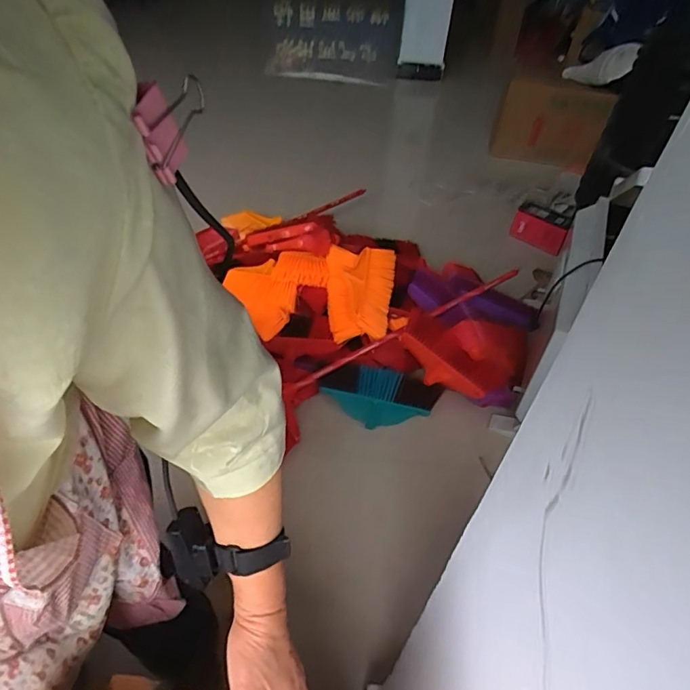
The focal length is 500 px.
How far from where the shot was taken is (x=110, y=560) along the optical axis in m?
0.53

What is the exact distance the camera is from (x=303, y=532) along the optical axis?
1.29 m

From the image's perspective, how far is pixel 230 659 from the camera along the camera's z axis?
0.42 m

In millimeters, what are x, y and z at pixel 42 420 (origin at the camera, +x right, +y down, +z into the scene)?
(-114, 28, 187)

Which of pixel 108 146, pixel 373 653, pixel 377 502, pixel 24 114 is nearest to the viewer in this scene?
pixel 24 114

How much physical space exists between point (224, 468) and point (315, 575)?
949mm

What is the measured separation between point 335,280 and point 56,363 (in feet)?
5.07

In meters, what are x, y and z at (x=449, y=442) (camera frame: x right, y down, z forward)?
(0.304, 0.286, 1.453)

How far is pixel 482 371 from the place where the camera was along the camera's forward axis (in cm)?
159.7

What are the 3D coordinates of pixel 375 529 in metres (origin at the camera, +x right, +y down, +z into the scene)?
(0.080, 0.490, 1.324)

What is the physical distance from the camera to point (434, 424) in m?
1.50

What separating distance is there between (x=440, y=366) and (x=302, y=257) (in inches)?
24.10

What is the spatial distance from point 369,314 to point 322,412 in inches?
13.96

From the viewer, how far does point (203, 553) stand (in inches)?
17.04

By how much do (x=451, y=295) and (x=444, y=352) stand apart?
0.25 m

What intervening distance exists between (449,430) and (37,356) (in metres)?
1.40

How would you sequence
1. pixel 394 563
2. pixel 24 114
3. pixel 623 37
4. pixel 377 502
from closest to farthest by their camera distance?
pixel 24 114 → pixel 394 563 → pixel 377 502 → pixel 623 37

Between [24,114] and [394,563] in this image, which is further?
[394,563]

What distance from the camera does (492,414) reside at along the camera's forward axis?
1.61 m

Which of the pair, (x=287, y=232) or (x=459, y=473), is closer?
(x=459, y=473)

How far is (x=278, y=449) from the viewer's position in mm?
406

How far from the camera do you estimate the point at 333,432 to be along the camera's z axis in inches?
59.07

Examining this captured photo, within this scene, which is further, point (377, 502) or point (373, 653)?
point (377, 502)
